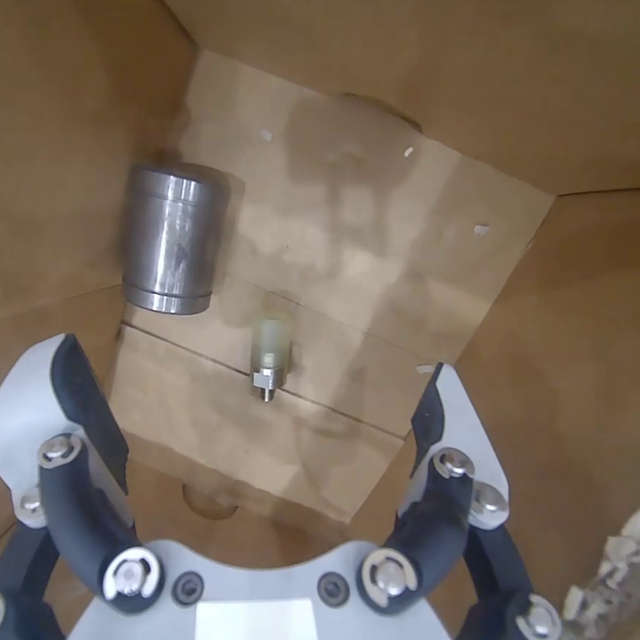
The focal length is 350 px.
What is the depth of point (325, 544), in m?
0.279
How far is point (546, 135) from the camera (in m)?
0.132
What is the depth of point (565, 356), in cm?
14.2
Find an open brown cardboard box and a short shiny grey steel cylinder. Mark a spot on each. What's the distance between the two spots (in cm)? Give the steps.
Open brown cardboard box: pixel (552, 79), depth ≈ 10.0 cm
Short shiny grey steel cylinder: pixel (173, 243), depth ≈ 17.5 cm
Offset across the image ≈ 14.2 cm
Depth offset = 17.5 − 10.0 = 7.5 cm
Total distance = √(offset across the image² + depth offset²) = √(14.2² + 7.5²) = 16.1 cm
